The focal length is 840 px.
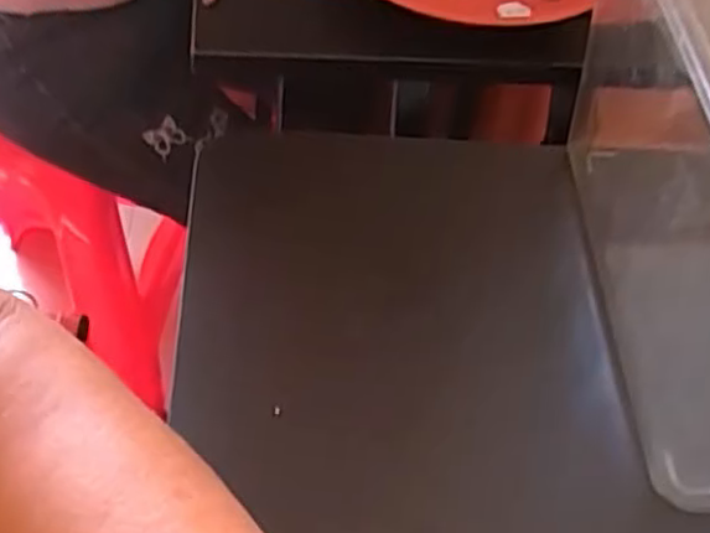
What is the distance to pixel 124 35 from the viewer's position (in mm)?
793

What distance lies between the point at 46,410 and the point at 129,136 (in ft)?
1.944

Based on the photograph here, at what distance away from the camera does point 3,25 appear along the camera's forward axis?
30.42 inches

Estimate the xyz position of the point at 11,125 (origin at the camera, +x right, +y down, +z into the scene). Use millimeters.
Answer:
(-340, -134, 850)

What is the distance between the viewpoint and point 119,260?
1.090m

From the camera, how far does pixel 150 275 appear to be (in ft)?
3.619

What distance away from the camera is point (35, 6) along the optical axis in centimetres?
78.2

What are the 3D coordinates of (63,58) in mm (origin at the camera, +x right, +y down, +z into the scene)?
(-263, -181, 786)

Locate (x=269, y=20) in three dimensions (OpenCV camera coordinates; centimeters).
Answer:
(-5.9, -16.1, 59.6)

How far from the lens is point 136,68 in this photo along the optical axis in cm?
79.4

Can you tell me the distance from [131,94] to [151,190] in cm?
10.4

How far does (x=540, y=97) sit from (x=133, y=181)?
40.1cm

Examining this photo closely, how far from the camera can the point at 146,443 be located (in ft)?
0.860

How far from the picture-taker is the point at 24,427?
26.1 cm

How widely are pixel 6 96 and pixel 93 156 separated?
0.094 m

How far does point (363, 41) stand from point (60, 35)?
339 mm

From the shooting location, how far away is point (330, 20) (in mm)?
597
